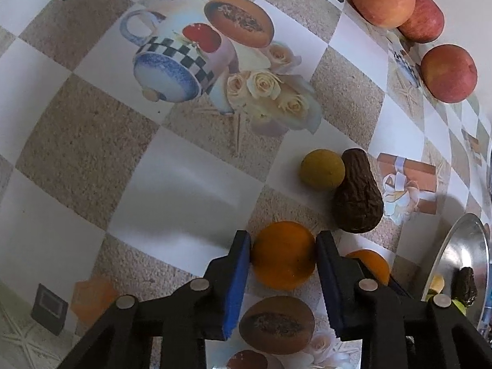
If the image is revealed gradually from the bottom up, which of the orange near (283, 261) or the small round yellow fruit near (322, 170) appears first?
the orange
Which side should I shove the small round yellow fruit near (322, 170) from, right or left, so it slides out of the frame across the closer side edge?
left
